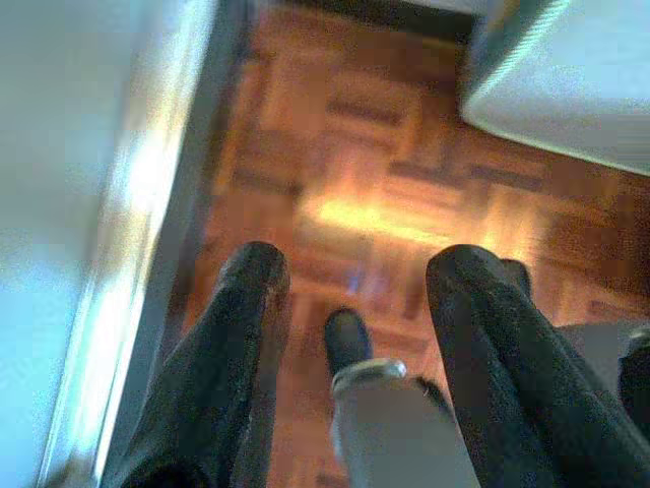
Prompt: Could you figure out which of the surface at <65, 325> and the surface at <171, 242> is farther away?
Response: the surface at <171, 242>

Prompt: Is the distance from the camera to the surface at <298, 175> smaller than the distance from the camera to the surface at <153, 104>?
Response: no

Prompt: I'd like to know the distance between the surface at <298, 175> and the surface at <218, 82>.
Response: 17.8 cm

